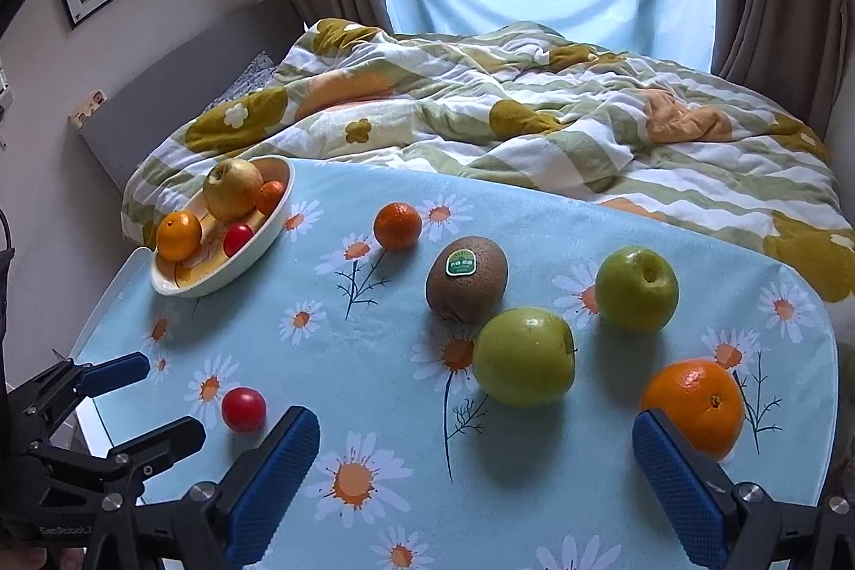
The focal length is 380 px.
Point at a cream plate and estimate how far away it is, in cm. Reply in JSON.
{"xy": [223, 268], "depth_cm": 26.6}
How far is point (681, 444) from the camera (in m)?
0.09
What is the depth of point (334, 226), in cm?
32.2
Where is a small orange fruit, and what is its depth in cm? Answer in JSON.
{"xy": [696, 394], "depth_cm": 15.2}
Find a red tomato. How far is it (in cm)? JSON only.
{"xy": [243, 405], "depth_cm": 20.6}
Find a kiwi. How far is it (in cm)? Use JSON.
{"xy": [463, 290], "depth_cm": 22.0}
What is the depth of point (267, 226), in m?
0.29
